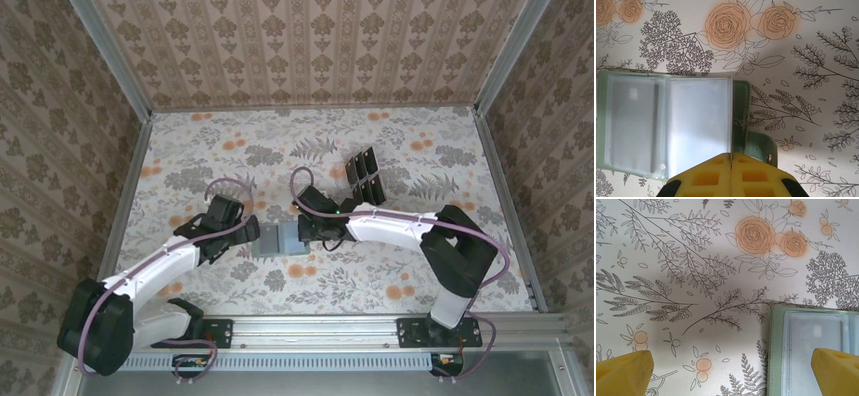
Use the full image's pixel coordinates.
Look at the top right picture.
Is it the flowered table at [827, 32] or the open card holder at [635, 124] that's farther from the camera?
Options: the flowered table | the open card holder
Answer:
the open card holder
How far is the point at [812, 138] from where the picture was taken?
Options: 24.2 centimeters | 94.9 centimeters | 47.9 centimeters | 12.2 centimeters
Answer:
12.2 centimeters
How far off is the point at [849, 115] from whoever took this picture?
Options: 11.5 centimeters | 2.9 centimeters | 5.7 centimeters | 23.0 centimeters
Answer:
11.5 centimeters
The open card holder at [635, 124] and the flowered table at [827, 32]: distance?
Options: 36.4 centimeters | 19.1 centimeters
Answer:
19.1 centimeters
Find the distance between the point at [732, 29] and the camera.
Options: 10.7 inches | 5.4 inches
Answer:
5.4 inches
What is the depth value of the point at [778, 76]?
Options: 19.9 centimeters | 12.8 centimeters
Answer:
12.8 centimeters
